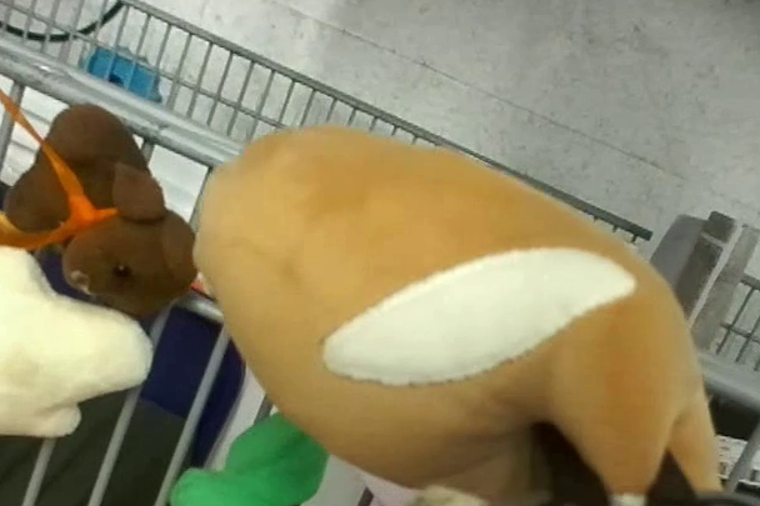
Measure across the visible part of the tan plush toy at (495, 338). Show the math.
Real size ≈ 9.4 cm
Edge pixels: (194, 249), (707, 402)
Size in the image = √((707 − 194)² + (402 − 249)²) = 535 px
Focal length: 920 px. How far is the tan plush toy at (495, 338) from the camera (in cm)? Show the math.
Depth = focal length × real size ÷ size in the image = 920 × 9.4 ÷ 535 = 16.2 cm
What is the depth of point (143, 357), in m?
0.27
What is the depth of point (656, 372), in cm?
14.7
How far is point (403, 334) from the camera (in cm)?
14.8
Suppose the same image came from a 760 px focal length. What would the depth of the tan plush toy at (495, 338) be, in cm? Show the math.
Depth = focal length × real size ÷ size in the image = 760 × 9.4 ÷ 535 = 13.4 cm
